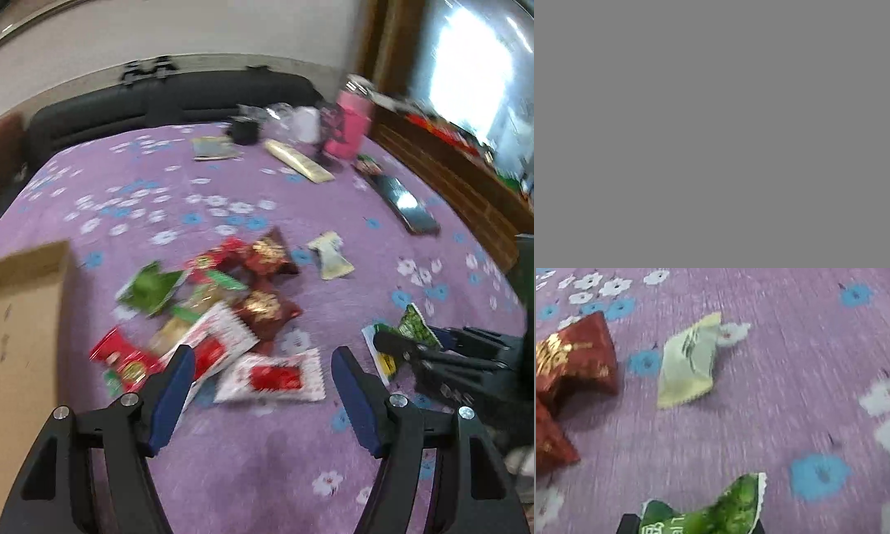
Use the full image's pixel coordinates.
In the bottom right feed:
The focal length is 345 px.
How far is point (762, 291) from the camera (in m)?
0.208
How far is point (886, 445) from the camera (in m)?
0.129
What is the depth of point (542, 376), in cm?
17.6
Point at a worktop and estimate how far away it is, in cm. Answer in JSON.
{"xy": [861, 369], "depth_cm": 15.4}
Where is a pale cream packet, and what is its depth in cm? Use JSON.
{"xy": [688, 363], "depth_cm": 16.6}
